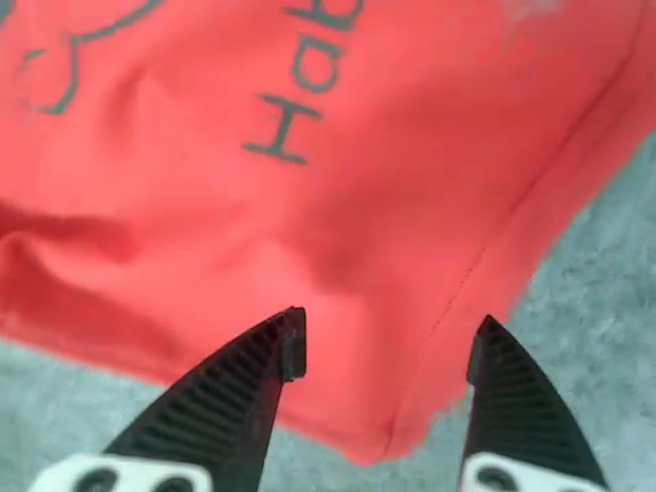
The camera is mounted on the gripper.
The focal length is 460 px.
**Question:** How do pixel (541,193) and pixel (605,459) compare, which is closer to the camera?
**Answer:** pixel (541,193)

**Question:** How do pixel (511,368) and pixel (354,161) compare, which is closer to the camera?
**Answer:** pixel (511,368)

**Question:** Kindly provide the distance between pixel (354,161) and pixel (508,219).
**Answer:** 5 cm

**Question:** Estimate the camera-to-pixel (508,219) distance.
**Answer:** 15 cm

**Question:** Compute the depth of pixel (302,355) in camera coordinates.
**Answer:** 13 cm

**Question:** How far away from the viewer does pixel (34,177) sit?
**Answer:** 16 cm

